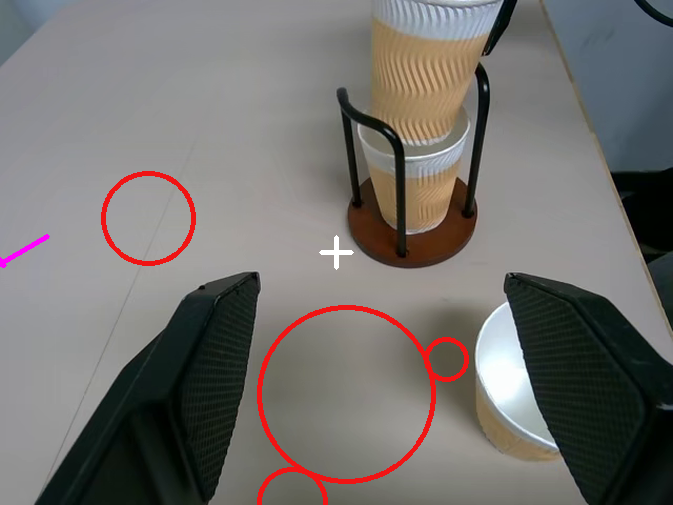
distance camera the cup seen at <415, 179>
26.1 centimeters
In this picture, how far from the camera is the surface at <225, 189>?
38.6 centimeters
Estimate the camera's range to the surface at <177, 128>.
45.2 centimeters
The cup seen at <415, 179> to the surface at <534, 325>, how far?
18.2 centimeters
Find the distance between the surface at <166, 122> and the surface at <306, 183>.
20.3 centimeters
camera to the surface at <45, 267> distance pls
36.5 centimeters
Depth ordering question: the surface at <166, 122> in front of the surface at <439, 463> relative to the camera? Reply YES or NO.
NO
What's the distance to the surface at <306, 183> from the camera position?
37.5 centimeters
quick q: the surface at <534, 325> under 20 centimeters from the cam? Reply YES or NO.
YES
